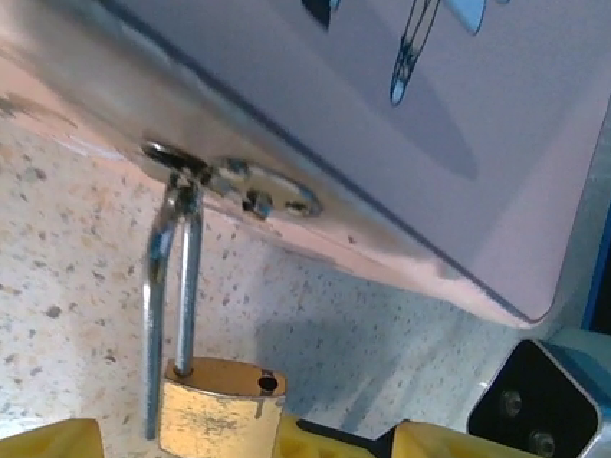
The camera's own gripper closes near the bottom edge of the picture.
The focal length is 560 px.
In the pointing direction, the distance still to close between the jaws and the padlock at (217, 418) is three centimetres.
